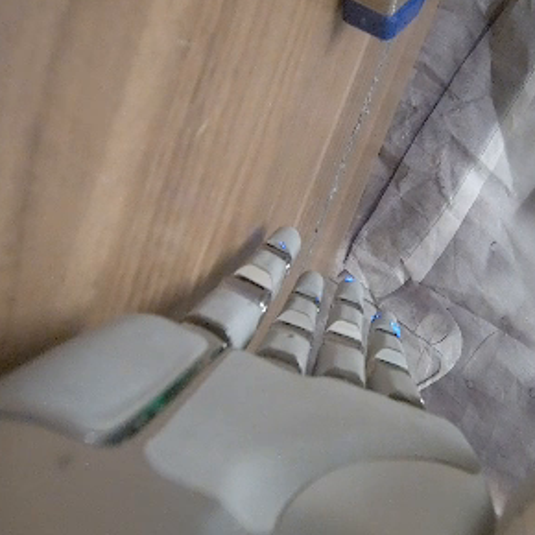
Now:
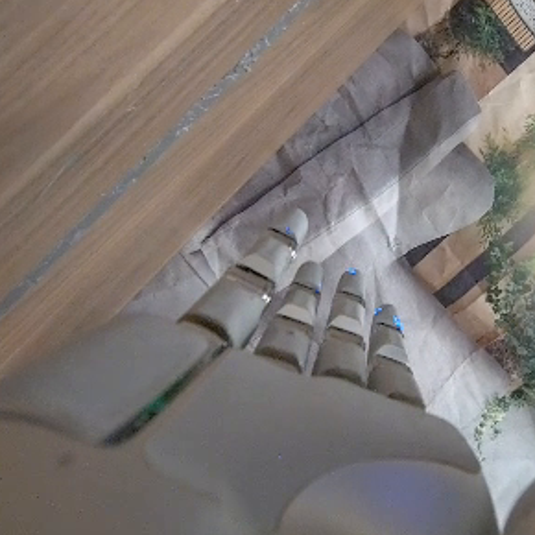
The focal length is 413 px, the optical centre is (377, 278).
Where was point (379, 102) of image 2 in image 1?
[456, 58]
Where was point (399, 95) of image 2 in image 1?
[474, 40]
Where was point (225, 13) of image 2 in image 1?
[355, 85]
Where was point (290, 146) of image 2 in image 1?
[389, 143]
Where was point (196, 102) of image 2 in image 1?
[339, 165]
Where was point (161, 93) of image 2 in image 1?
[324, 178]
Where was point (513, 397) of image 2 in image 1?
out of view
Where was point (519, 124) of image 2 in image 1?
out of view
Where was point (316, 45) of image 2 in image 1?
[401, 47]
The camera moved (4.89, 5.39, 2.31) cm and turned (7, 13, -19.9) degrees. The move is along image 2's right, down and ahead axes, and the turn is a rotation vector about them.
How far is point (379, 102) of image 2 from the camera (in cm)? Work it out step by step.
Same point in image 1: (456, 58)
Lens distortion: small, but non-square pixels can throw off triangulation
Depth ≈ 57.6 cm
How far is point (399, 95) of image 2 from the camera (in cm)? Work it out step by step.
Same point in image 1: (474, 40)
Lens distortion: small, but non-square pixels can throw off triangulation
Depth ≈ 58.1 cm
